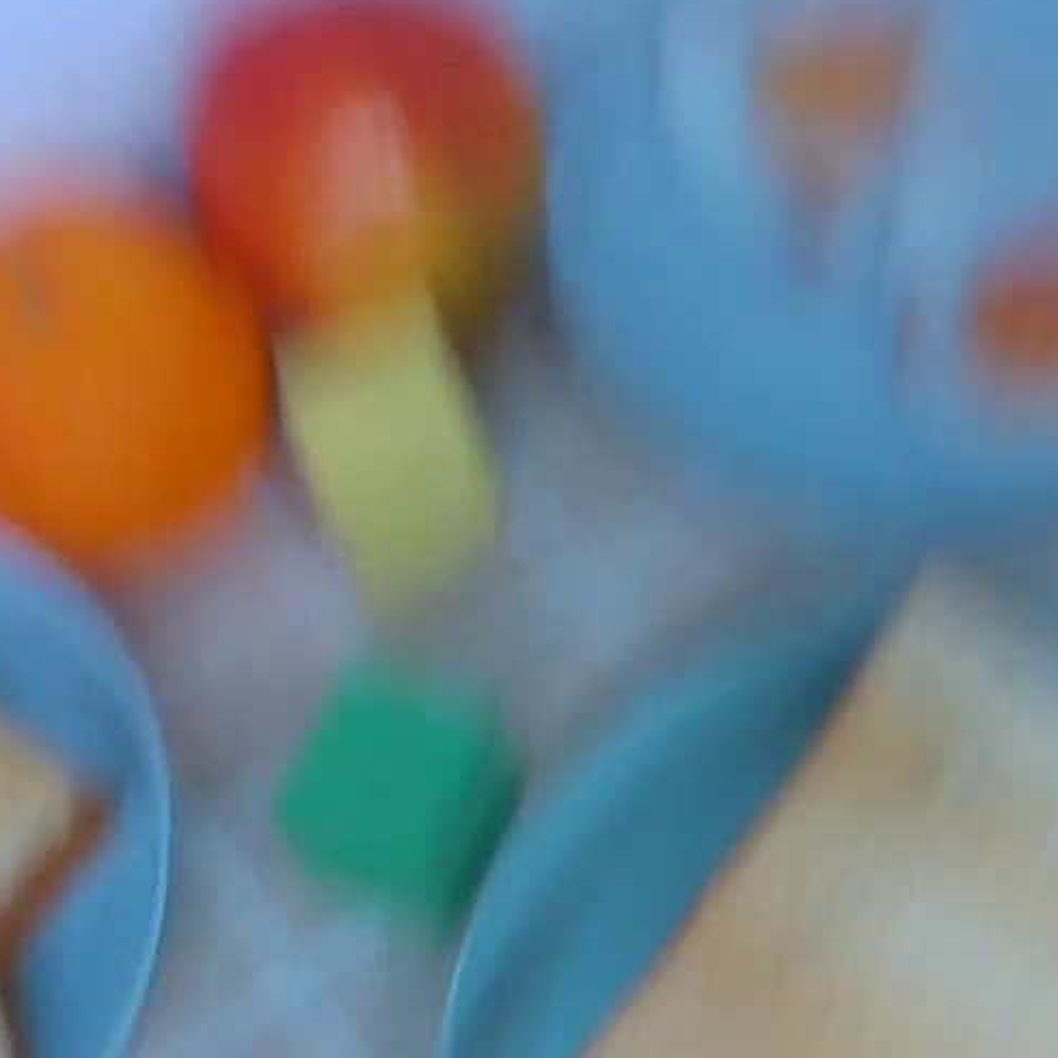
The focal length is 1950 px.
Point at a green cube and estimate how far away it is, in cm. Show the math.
Location: (396, 784)
Edge pixels: (350, 895), (450, 686)
Apparent span = √((450 - 350)² + (895 - 686)²) = 232 px
True span ≈ 4.3 cm
Depth = focal length × true span / apparent span = 1950 × 4.3 / 232 = 36.1 cm
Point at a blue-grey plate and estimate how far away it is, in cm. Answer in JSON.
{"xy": [98, 685], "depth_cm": 39.7}
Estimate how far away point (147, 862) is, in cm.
38.5
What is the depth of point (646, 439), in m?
0.429
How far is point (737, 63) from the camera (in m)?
0.448
